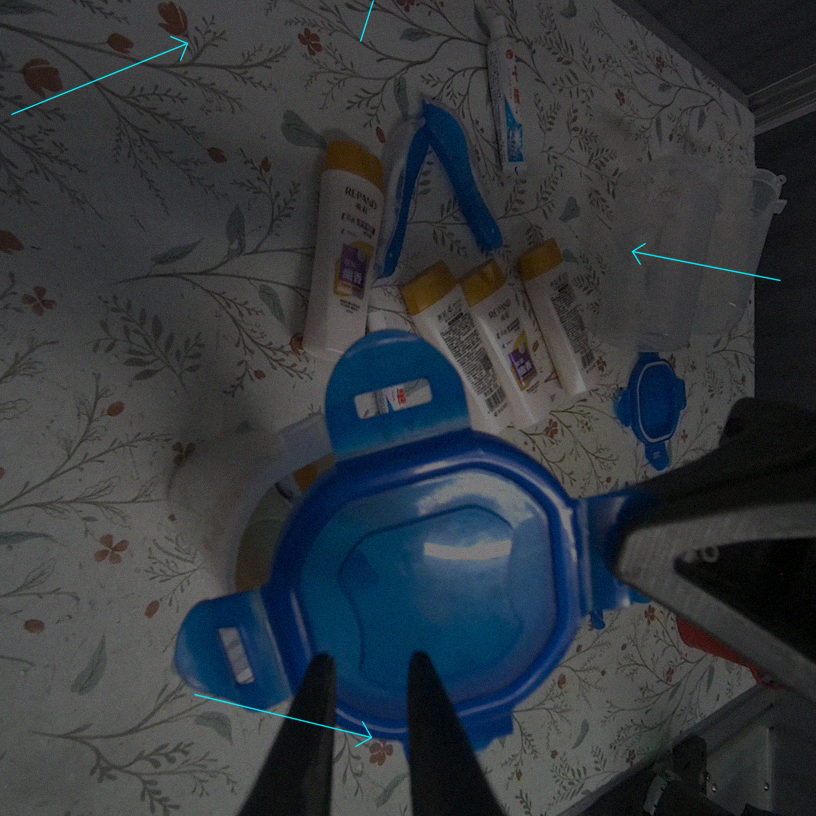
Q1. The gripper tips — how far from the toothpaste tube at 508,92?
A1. about 0.391 m

